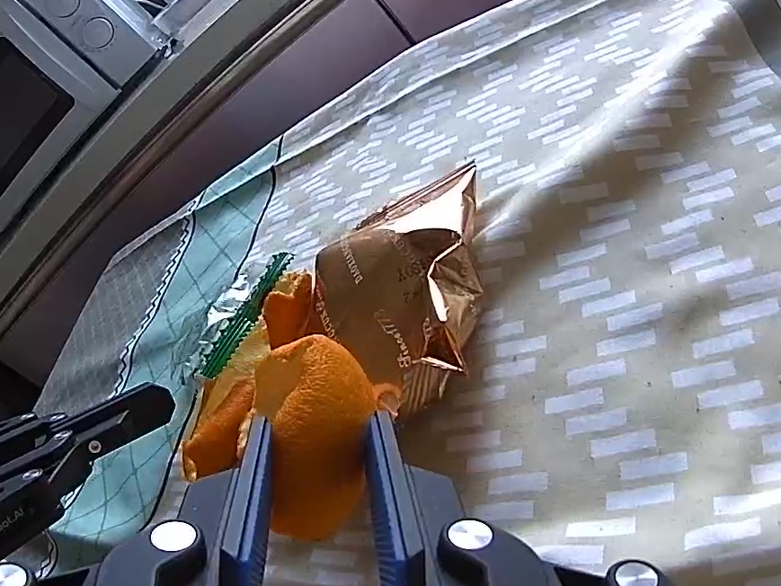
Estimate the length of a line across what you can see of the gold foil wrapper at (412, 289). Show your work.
Physical size ≈ 5.2 cm
Edge pixels: (312, 296), (480, 285)
Apparent size = √((480 - 312)² + (296 - 285)²) = 168 px
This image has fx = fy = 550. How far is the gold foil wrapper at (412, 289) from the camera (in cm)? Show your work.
Depth = focal length · physical size / apparent size = 550 · 5.2 / 168 = 17.0 cm
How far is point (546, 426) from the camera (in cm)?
12.8
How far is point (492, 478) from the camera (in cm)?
13.0
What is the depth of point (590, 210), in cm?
15.4
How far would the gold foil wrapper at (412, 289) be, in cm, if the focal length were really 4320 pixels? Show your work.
Depth = focal length · physical size / apparent size = 4320 · 5.2 / 168 = 133.7 cm
